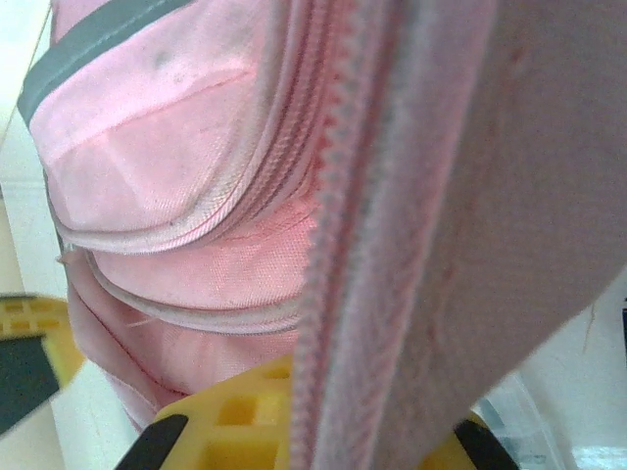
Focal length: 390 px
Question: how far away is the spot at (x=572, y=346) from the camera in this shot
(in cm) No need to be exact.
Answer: 15

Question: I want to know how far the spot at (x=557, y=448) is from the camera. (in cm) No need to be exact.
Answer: 16

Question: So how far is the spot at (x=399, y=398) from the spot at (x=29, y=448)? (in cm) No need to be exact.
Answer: 84

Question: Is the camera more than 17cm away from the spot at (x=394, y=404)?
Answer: Nope

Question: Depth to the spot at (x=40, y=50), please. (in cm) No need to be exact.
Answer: 49

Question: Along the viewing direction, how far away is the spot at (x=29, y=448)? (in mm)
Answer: 662

